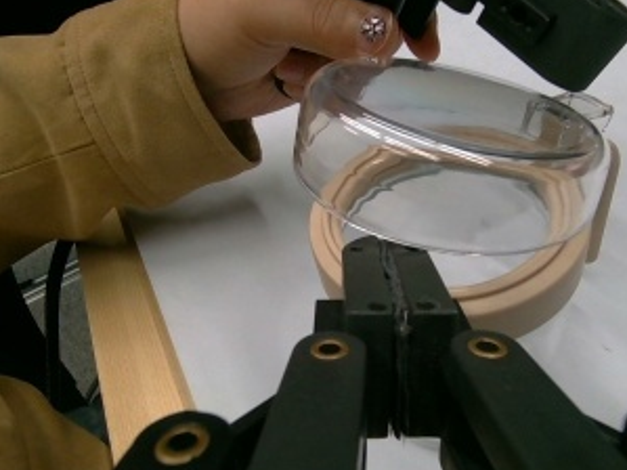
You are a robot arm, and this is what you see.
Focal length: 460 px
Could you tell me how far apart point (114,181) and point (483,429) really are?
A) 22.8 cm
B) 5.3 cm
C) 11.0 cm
A)
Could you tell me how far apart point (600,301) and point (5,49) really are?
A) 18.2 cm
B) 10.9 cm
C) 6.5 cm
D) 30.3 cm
D)
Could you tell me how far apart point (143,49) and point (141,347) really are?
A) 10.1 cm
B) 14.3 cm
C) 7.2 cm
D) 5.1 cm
B)
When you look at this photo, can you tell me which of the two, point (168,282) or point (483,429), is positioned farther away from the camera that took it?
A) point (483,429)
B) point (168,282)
B)
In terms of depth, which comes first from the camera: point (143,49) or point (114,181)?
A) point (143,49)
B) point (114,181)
A)
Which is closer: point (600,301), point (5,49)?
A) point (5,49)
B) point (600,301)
B)
